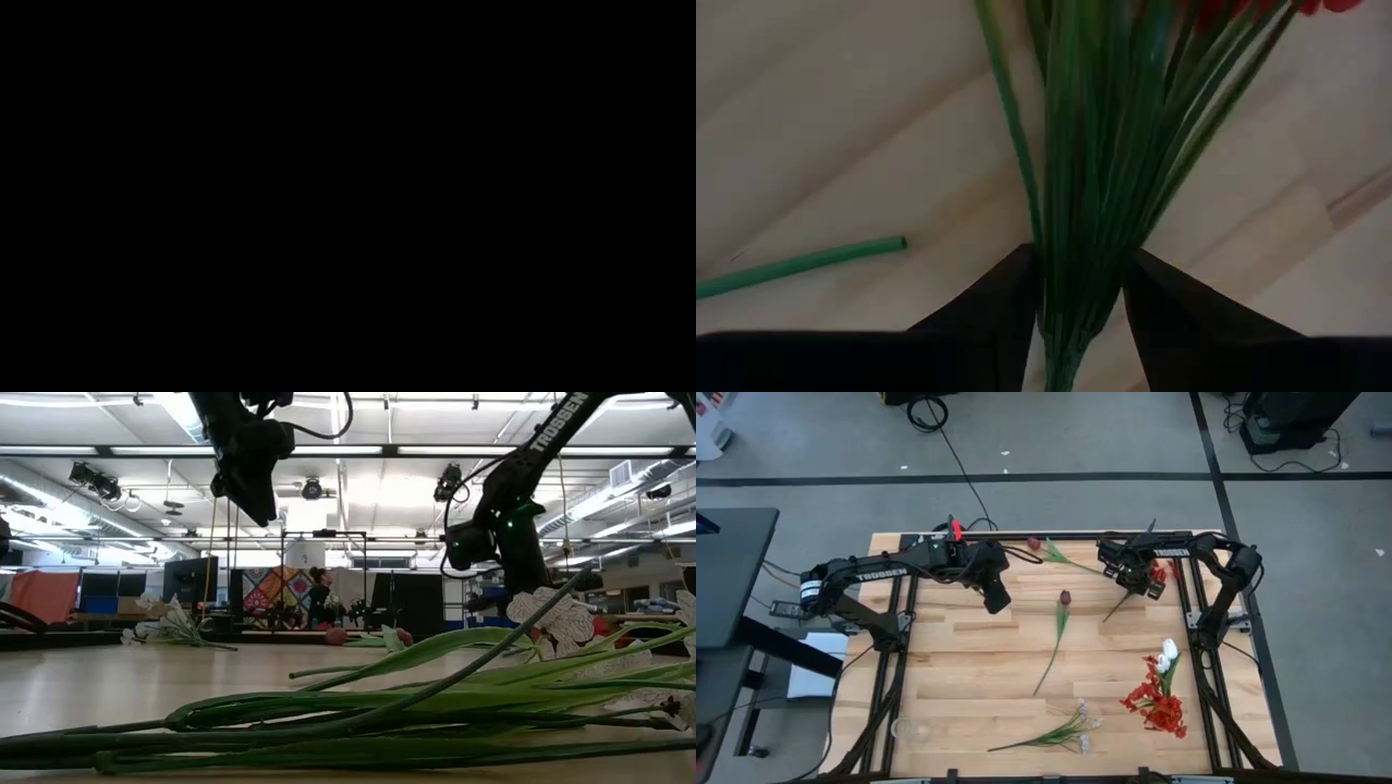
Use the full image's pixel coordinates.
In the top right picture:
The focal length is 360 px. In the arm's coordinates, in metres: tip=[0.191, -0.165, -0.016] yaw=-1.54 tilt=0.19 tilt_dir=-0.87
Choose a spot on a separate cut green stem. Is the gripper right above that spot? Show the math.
Separate cut green stem: pixel (799, 267)
Going straight down, the gripper lands at: (1080, 257)
Error right in the image ≈ -0.078 m
Error up in the image ≈ 0.003 m
Image right, in the arm's axes = (cos(yaw), sin(yaw)) = (cos(-1.54), sin(-1.54)) = (0.031, -1.000)
Image up, in the arm's axes = (-sin(yaw), cos(yaw)) = (1.000, 0.031)
Move = error right × image right + error up × image up = -0.078 × (0.031, -1.000) + 0.003 × (1.000, 0.031) = (0.001, 0.078) m
New position = tip + move = (0.191, -0.165) + (0.001, 0.078) = (0.192, -0.087) m
Distance to move = √(0.001² + 0.078²) = 0.078 m
Lined up (within 0.02 m)? 0.078 ≥ 0.02, so no
